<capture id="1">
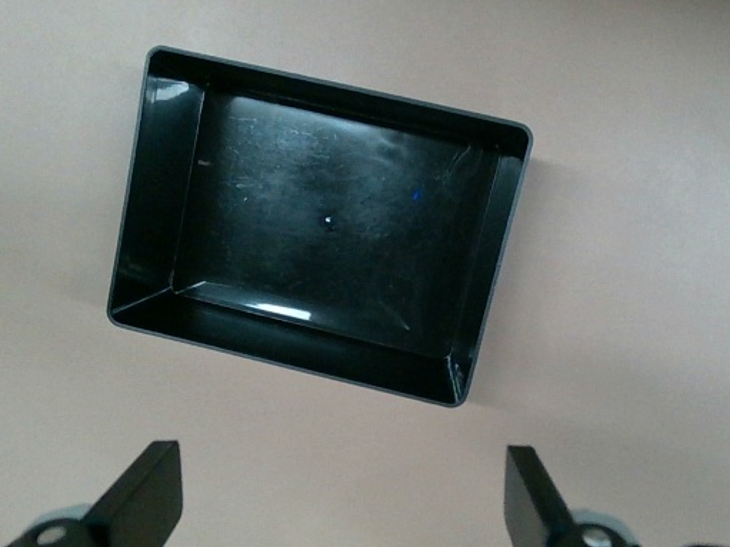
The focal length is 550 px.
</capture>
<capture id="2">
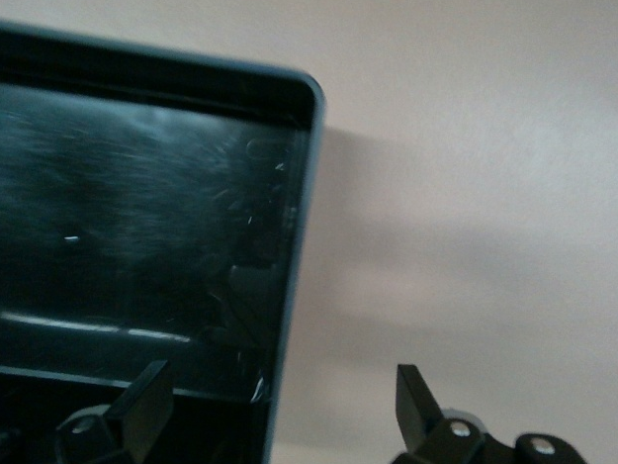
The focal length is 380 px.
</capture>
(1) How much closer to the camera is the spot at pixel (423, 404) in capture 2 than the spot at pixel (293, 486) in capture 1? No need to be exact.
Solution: 483 millimeters
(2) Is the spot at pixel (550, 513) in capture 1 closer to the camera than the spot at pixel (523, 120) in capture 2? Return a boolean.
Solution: true
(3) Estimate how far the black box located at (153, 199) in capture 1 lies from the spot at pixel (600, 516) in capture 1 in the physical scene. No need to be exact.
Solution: about 543 millimeters
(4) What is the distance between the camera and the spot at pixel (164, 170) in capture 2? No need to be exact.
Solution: about 265 millimeters
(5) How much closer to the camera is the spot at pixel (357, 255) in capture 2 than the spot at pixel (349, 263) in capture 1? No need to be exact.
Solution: 279 millimeters
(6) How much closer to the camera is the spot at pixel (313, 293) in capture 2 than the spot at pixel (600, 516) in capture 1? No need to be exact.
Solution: 281 millimeters
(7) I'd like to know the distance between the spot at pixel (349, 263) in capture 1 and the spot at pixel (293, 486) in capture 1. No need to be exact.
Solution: about 249 millimeters
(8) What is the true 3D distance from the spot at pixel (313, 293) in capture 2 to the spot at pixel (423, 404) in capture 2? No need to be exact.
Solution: about 170 millimeters
